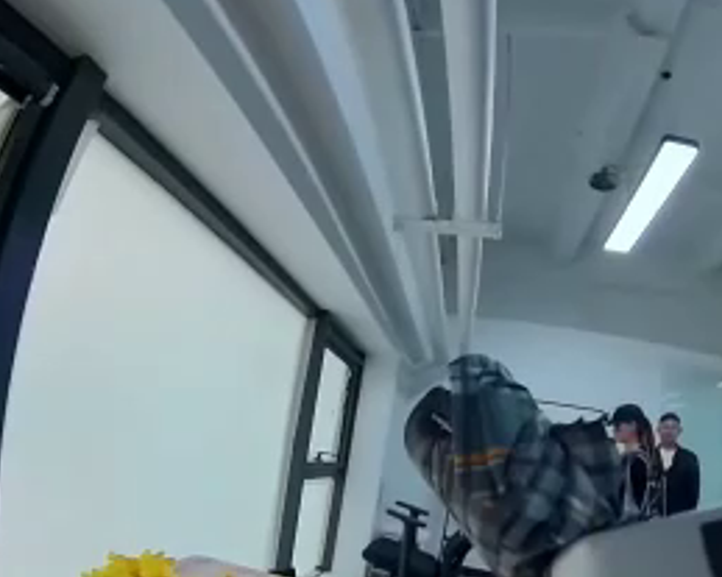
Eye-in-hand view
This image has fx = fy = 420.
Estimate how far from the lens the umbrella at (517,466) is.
5.6 in

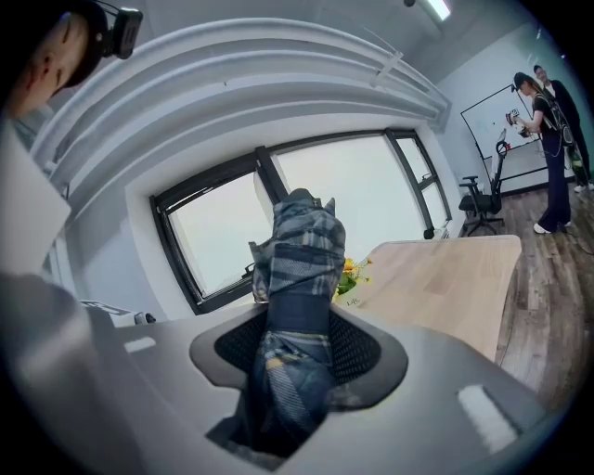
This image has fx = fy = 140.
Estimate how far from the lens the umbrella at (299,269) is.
3.3 in

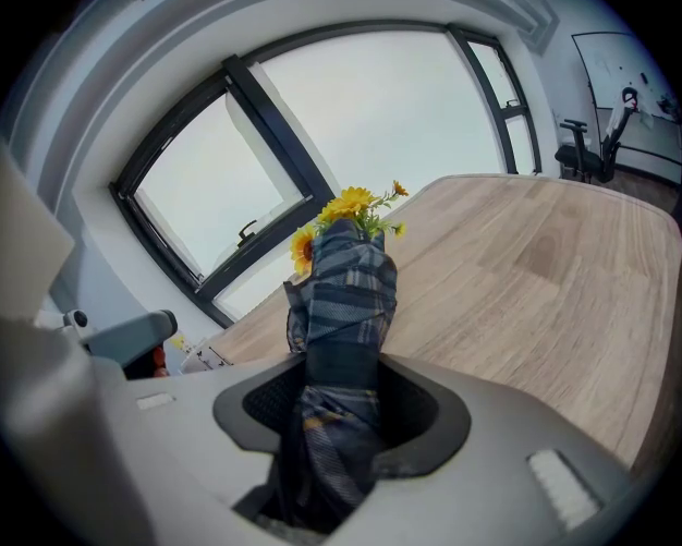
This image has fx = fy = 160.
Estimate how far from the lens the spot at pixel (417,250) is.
13.0 in

